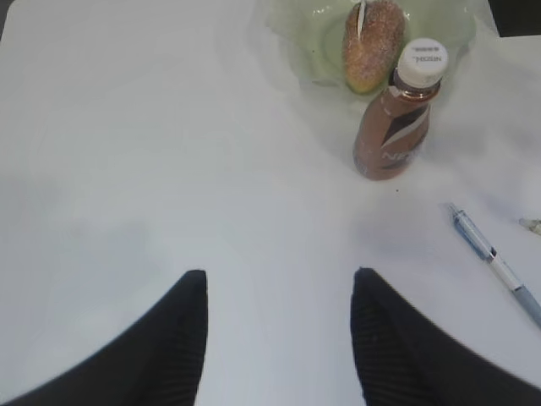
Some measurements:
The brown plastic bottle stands 16.2cm high.
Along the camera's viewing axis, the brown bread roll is 42.6cm out.
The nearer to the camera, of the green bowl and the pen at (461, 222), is the pen.
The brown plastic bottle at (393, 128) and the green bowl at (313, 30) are 21.9cm apart.
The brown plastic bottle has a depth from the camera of 33.8cm.
